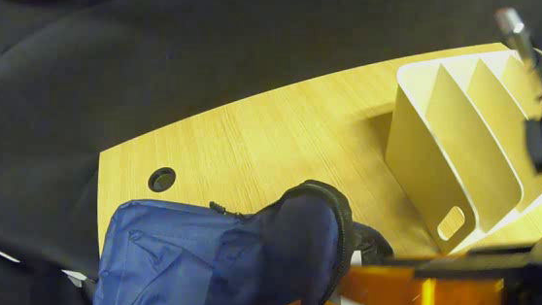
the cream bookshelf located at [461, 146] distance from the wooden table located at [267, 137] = 34.9 cm
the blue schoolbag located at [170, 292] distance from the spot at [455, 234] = 37.1 cm
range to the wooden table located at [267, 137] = 59.7 cm
